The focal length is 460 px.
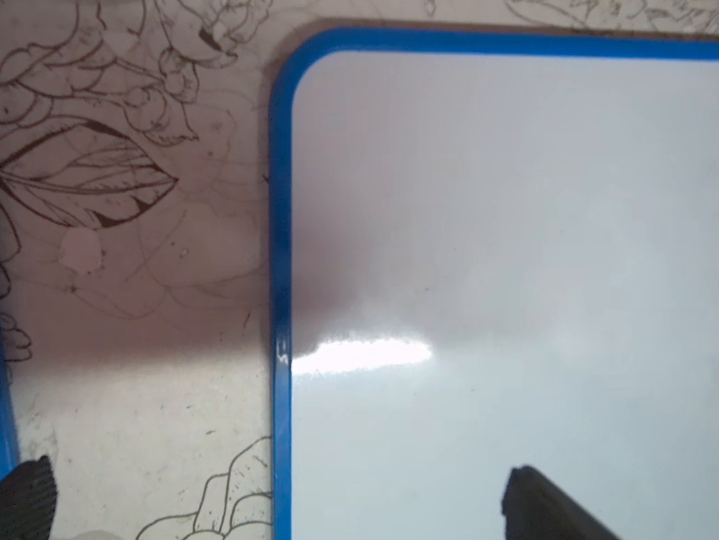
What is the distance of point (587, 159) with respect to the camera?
6.49 inches

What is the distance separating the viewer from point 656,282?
188 millimetres

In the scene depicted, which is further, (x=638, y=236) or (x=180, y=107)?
(x=638, y=236)

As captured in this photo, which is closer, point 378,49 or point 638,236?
point 378,49

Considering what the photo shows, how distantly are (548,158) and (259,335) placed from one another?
106mm

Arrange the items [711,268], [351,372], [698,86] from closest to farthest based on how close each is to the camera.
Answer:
[351,372] → [698,86] → [711,268]

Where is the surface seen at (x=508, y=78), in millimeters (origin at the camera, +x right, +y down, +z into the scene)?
(44, -55, 147)

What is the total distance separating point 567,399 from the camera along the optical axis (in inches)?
7.35

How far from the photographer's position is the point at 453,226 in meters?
0.153

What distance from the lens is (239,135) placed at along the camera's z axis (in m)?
0.121

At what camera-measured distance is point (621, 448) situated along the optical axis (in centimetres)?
20.2

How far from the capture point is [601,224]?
6.82 inches

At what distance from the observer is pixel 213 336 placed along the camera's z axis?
133mm

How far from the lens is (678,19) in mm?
165

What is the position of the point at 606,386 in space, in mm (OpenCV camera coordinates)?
(87, 38, 192)

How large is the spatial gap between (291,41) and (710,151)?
0.153 metres

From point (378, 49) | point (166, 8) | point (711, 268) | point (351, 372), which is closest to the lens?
point (166, 8)

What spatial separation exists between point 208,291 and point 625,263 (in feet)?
0.473

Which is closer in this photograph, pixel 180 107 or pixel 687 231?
pixel 180 107

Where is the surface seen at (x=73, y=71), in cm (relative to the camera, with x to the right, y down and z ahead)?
(-7.2, -4.6, 10.2)

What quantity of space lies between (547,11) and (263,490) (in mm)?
165

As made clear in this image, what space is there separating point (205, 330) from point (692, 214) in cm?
17.4

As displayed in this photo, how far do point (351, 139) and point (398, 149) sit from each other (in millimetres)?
15
